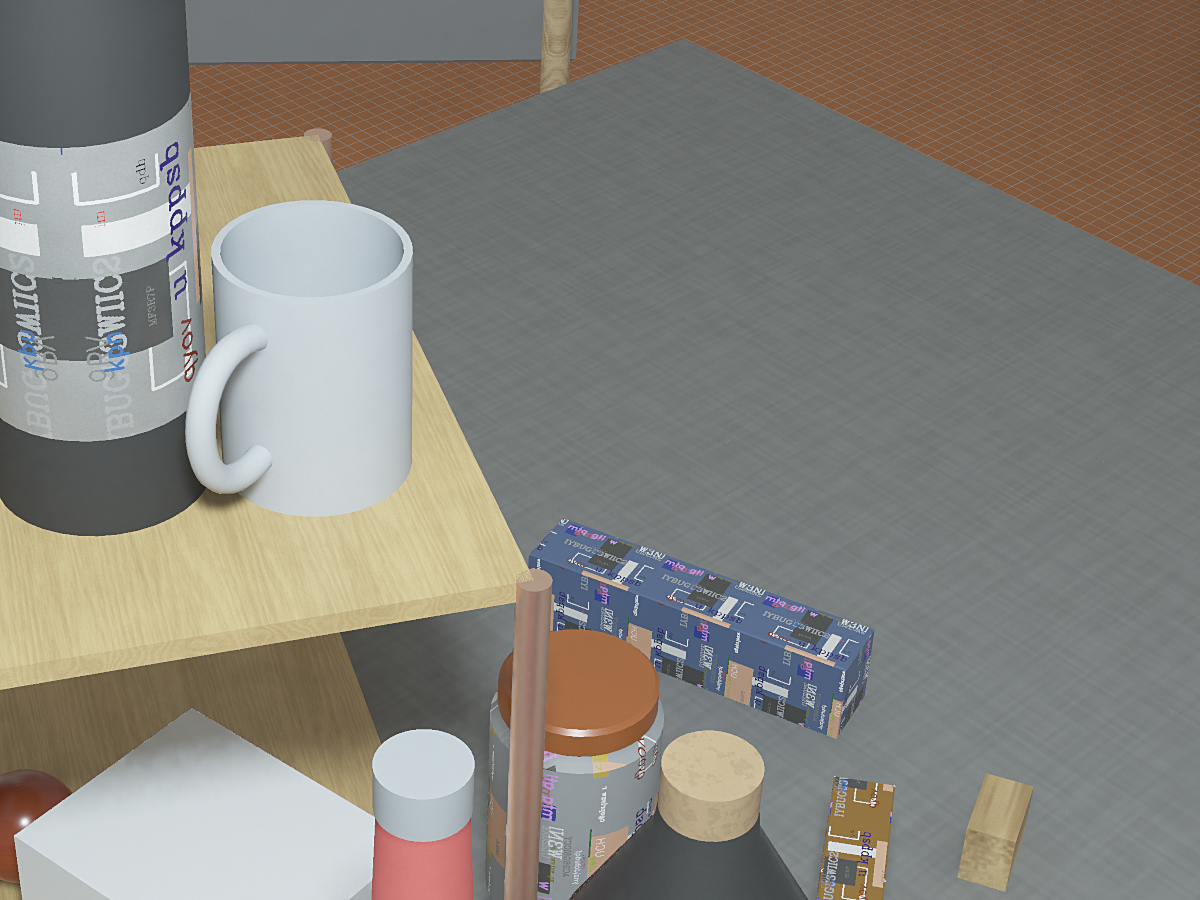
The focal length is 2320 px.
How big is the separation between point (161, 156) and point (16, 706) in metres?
0.470

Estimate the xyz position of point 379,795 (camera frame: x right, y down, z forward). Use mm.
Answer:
(-64, 101, 678)

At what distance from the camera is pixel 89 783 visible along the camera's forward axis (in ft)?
3.279

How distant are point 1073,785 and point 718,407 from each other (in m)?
0.353

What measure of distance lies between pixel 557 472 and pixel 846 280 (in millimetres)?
291

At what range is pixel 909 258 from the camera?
1.535 metres

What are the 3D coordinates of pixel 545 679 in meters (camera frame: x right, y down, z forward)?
(-0.019, 0.080, 0.813)

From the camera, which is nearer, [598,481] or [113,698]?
[113,698]

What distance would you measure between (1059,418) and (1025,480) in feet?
0.235

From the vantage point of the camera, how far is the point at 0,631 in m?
0.755

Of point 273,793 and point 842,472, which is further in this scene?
point 842,472

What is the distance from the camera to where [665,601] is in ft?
3.792

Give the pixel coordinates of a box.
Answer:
(709, 627)

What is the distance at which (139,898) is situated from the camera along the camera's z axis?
0.947 m

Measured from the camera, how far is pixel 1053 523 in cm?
130.2

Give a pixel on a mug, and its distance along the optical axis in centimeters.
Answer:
(307,360), 77.6 centimeters

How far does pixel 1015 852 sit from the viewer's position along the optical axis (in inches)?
42.06

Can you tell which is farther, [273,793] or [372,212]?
[273,793]

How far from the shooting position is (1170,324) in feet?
4.865
